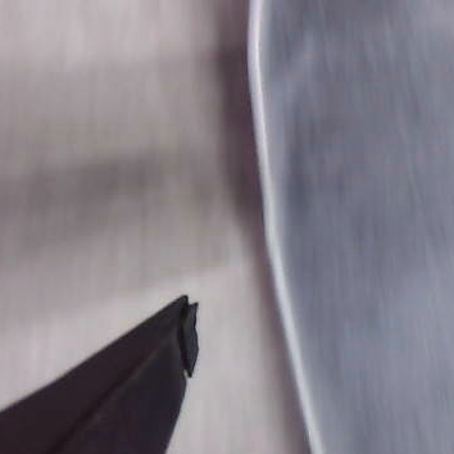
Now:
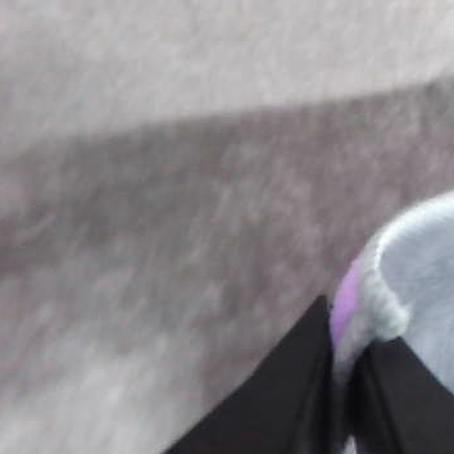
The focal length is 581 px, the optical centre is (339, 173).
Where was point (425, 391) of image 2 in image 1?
on the gripper
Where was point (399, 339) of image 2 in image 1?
on the gripper
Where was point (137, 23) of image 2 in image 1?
out of view
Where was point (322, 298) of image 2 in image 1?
on the gripper
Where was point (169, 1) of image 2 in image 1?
out of view
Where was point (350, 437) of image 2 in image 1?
on the gripper
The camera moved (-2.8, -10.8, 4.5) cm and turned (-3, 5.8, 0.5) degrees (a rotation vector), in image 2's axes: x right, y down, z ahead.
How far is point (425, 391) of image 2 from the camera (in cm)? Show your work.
In image 1: it moves with the camera, so can't triangulate
Depth ~ 8.7 cm
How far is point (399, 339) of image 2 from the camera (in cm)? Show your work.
In image 1: it moves with the camera, so can't triangulate
Depth ~ 10.6 cm
